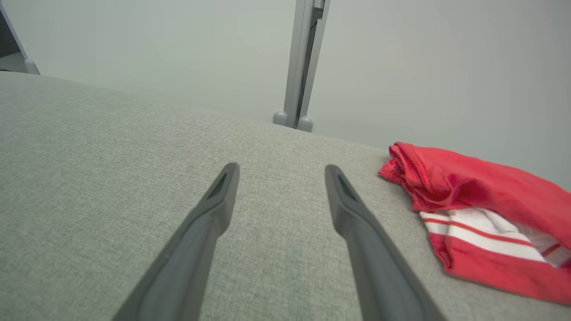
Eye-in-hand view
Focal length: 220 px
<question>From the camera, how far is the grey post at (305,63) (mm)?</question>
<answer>Approximately 511mm.</answer>
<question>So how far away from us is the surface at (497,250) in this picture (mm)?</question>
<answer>Approximately 148mm.</answer>
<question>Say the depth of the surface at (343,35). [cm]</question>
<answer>Approximately 44.5cm.</answer>
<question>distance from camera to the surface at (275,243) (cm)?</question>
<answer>Approximately 15.1cm.</answer>
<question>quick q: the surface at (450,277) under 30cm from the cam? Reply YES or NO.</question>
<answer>YES.</answer>
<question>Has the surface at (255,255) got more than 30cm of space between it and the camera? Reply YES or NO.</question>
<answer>NO.</answer>
